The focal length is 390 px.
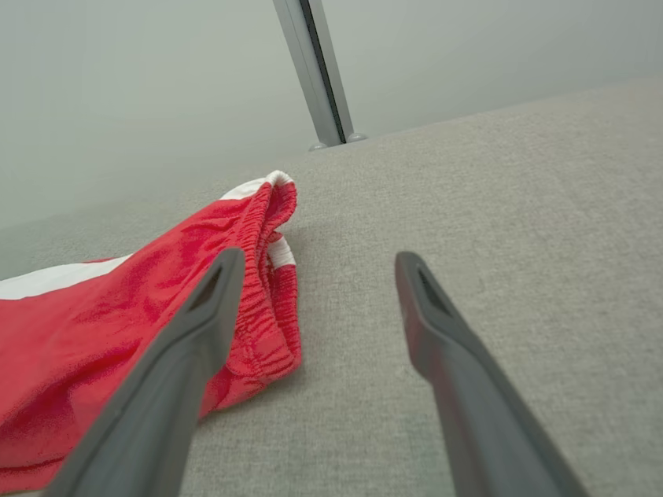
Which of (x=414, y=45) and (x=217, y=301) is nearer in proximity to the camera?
(x=217, y=301)

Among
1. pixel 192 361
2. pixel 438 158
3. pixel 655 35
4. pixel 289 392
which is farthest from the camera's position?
pixel 655 35

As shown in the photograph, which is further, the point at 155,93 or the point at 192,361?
the point at 155,93

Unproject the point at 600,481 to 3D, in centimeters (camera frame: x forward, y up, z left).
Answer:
(12.2, -7.5, -8.6)

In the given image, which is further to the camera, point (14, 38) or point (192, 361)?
point (14, 38)

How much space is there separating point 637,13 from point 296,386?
670 millimetres

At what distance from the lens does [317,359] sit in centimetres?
18.2

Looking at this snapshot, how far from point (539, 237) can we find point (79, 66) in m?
0.74

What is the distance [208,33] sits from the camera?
0.57m

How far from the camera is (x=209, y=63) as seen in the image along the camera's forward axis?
601 millimetres

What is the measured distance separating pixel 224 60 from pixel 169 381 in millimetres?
634

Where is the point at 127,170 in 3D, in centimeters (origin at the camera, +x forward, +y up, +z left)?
(73.9, 15.4, 39.9)

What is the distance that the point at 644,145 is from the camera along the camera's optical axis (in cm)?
24.2

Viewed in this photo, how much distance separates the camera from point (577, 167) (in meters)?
0.24

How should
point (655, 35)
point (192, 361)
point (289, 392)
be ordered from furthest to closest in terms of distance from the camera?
point (655, 35)
point (289, 392)
point (192, 361)

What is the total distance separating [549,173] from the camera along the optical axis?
24.4 centimetres

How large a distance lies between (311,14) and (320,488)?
0.60 m

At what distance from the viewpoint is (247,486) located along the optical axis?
0.491ft

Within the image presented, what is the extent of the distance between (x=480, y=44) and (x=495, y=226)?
460 mm

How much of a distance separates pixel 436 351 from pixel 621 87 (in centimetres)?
36.0

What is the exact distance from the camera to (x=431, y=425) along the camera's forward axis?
0.15m

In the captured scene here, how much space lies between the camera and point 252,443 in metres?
0.16

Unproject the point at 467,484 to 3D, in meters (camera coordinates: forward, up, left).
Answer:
(0.063, -0.038, -0.022)
